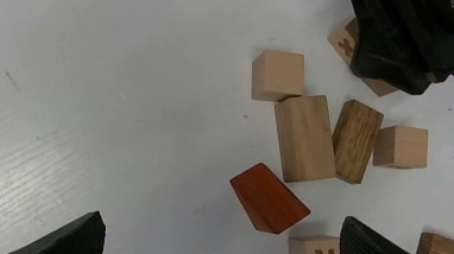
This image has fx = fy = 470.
The red block at pixel (271, 205) sits 32.0cm from the camera.
The vector from the plain cube at pixel (277, 70) to the red block at pixel (271, 205) has a length of 9.4cm.
The red block at pixel (271, 205) measures 3.2cm across.
From the viewpoint of this photo, the plain cube at pixel (277, 70) is 32.5cm away.
Width-wise, the plain cube at pixel (277, 70) comes in at 3.7cm.
